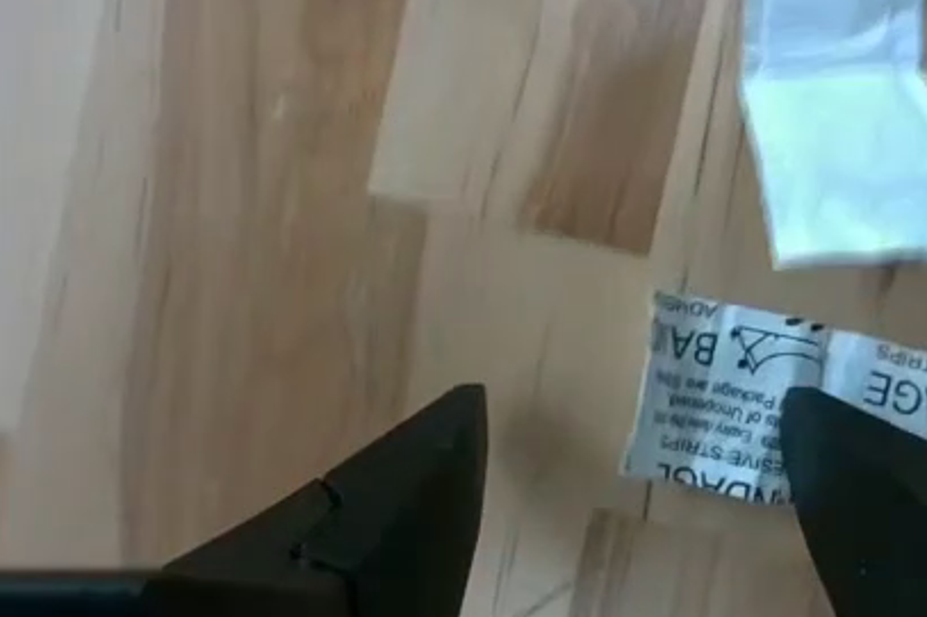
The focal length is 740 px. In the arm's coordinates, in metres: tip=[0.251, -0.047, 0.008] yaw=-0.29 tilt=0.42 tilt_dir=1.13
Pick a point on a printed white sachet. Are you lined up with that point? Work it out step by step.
Printed white sachet: at (743, 392)
Spot straight below the gripper: (633, 429)
Offset right in the image ≈ 0.016 m
Offset up in the image ≈ 0.005 m
Image right, in the arm's axes = (cos(yaw), sin(yaw)) = (cos(-0.29), sin(-0.29)) = (0.958, -0.286)
Image up, in the arm's axes = (-sin(yaw), cos(yaw)) = (0.286, 0.958)
Move = offset right · image right + offset up · image up = 0.016 · (0.958, -0.286) + 0.005 · (0.286, 0.958) = (0.017, 0.000) m
Goal = tip + move = (0.251, -0.047) + (0.017, 0.000) = (0.268, -0.047) m
Distance to move = √(0.017² + 0.000²) = 0.017 m
Lined up (within 0.02 m)? 0.017 < 0.02, so yes
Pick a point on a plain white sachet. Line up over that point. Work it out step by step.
Plain white sachet: at (850, 137)
Spot straight below the gripper: (633, 429)
Offset right in the image ≈ 0.031 m
Offset up in the image ≈ 0.043 m
Image right, in the arm's axes = (cos(yaw), sin(yaw)) = (cos(-0.29), sin(-0.29)) = (0.958, -0.286)
Image up, in the arm's axes = (-sin(yaw), cos(yaw)) = (0.286, 0.958)
Move = offset right · image right + offset up · image up = 0.031 · (0.958, -0.286) + 0.043 · (0.286, 0.958) = (0.042, 0.032) m
Goal = tip + move = (0.251, -0.047) + (0.042, 0.032) = (0.293, -0.015) m
Distance to move = √(0.042² + 0.032²) = 0.053 m
Lined up before the move (within 0.02 m)? 0.053 ≥ 0.02, so no
